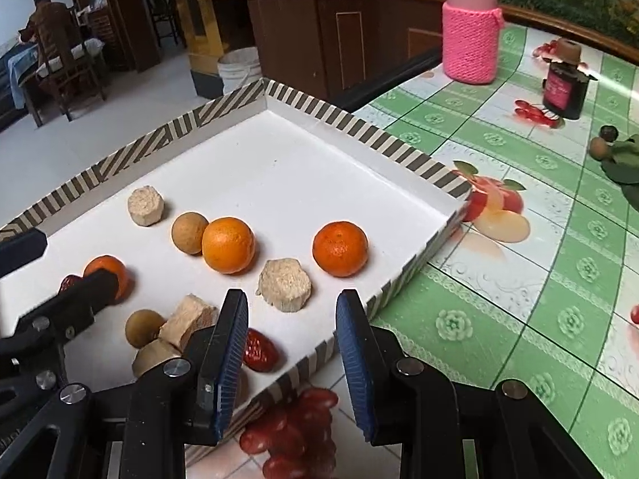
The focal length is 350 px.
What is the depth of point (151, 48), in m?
3.212
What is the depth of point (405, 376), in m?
0.072
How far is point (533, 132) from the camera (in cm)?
29.9
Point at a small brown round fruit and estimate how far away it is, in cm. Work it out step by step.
Position in the image: (186, 233)
Edge pixels: (183, 252), (193, 212)
Apparent size = √((193 − 183)² + (252 − 212)²) = 41 px
Physical size ≈ 2.7 cm
Depth = focal length × physical size ÷ apparent size = 350 × 2.7 ÷ 41 = 23.0 cm
